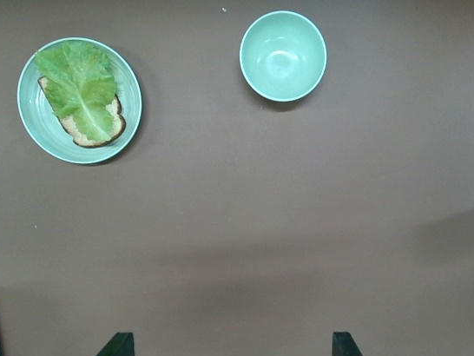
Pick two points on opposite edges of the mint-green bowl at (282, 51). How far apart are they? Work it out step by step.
True size ≈ 13.6 cm
Edge pixels: (240, 56), (325, 56)
Size in the image = 325 - 240 = 85 px
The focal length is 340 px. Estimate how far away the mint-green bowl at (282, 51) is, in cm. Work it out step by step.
Depth = focal length * true size / size in the image = 340 * 13.6 / 85 = 54.4 cm
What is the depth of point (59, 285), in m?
0.61
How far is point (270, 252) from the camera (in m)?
0.61
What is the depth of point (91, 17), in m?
0.55
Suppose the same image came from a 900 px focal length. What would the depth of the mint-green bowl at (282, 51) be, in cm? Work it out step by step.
Depth = focal length * true size / size in the image = 900 * 13.6 / 85 = 144.0 cm
